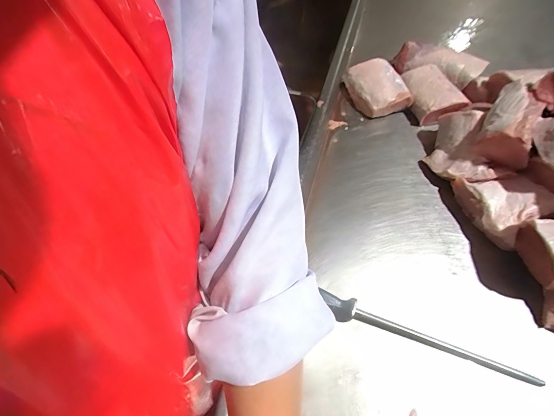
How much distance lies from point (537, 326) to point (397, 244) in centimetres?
26.3

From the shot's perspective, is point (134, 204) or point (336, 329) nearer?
point (134, 204)

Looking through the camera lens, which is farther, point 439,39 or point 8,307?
point 439,39

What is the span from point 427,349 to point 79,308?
1.715 feet

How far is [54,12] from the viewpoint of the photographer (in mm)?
129

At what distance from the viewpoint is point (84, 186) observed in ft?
0.511

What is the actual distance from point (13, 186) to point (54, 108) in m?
0.038

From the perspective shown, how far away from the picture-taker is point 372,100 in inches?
29.15

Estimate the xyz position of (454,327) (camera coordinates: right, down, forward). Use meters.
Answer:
(0.297, 0.199, 0.520)

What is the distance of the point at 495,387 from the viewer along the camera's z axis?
491 mm

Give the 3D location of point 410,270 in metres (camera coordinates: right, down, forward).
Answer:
(0.254, 0.118, 0.593)

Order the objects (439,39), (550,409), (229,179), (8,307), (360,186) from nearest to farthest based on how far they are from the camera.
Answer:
(8,307) → (229,179) → (550,409) → (360,186) → (439,39)

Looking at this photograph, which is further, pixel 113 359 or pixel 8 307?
pixel 113 359

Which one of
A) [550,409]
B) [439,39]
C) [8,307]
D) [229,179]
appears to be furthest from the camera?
[439,39]

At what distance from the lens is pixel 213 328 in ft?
0.825

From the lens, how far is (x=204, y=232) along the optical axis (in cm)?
26.1

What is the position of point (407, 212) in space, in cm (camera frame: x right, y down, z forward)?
(27.4, 0.9, 65.1)

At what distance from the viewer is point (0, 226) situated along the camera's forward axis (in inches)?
5.35

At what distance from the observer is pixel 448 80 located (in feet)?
2.499

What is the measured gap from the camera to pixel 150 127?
6.66 inches

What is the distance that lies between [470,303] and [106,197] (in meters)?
0.609

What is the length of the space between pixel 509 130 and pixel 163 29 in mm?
658

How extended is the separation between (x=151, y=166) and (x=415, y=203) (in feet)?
1.980
